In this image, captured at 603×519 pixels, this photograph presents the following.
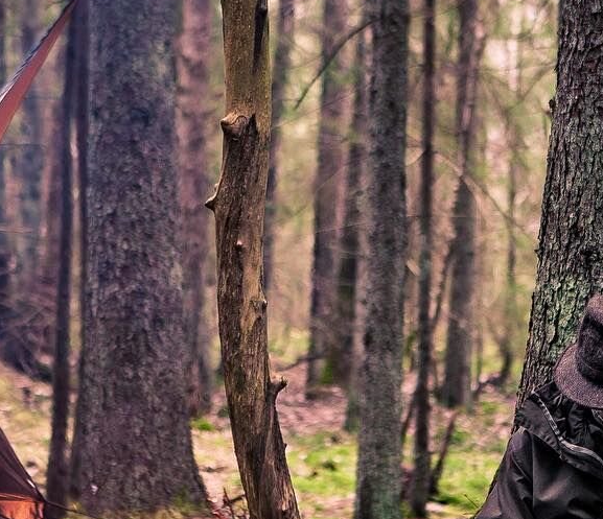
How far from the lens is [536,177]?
12.2 metres

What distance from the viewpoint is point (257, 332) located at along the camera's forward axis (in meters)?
2.59

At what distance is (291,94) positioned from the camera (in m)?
16.0

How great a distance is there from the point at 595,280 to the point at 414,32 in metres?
10.4

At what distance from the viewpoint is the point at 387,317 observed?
7.35 metres

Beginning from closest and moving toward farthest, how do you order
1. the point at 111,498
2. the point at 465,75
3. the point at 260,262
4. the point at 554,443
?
the point at 260,262 → the point at 554,443 → the point at 111,498 → the point at 465,75

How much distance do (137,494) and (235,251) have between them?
4.80 meters

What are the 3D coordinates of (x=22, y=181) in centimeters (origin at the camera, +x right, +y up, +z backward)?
(-552, 155, -2011)

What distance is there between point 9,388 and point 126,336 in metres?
6.54

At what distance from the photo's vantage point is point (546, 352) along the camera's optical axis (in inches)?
161

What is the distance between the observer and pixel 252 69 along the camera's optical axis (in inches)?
104

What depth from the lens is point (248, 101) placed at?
8.66 feet

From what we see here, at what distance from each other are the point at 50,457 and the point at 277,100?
24.0 feet

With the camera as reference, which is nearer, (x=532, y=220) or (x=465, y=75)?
(x=465, y=75)

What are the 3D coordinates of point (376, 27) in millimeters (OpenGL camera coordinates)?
(524, 1629, -7365)

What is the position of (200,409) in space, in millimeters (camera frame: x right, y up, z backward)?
(-1296, -1923, -12961)

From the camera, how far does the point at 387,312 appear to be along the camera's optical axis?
734 cm

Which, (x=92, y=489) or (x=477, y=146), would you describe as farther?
(x=477, y=146)

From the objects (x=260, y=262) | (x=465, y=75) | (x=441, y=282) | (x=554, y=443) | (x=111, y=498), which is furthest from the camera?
(x=465, y=75)

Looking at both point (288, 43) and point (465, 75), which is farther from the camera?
point (288, 43)

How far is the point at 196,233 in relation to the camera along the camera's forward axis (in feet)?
42.3

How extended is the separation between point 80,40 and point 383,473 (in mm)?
4239

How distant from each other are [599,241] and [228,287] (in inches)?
74.5
